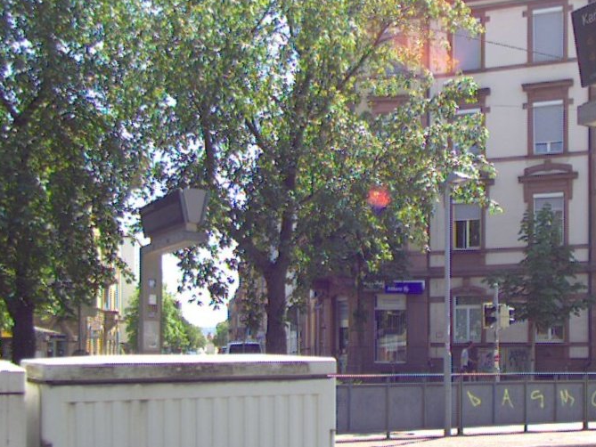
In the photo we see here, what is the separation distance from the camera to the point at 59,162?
2114 centimetres

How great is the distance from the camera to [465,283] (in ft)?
119

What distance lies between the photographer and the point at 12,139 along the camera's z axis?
1983 centimetres

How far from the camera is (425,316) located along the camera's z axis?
3675 cm

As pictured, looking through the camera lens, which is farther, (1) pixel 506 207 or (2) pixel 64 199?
(1) pixel 506 207

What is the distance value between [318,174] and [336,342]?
23133 mm

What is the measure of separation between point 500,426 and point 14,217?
1206cm

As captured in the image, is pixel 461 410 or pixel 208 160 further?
pixel 208 160

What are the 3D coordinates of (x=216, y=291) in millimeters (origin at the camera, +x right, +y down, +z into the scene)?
(-2203, 1782, 23724)

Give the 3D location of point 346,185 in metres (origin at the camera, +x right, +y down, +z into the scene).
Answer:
(1.11, -0.80, 20.21)

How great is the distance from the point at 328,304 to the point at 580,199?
11415 millimetres

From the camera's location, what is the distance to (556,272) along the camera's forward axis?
30558mm

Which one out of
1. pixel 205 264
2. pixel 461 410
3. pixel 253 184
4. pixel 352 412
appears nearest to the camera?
pixel 352 412

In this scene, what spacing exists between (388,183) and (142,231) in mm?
9045

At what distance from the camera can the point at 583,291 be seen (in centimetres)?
3096

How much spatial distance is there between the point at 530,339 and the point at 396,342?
11.1 m

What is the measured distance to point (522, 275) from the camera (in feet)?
103

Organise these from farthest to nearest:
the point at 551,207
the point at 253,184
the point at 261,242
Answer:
1. the point at 551,207
2. the point at 261,242
3. the point at 253,184

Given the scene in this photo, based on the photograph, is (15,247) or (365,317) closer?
(15,247)

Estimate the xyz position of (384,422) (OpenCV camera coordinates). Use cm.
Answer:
(137, 302, 1356)

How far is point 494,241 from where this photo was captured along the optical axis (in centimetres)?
3599

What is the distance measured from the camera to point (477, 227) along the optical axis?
36.3 meters

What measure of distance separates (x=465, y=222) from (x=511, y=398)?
27.3 metres
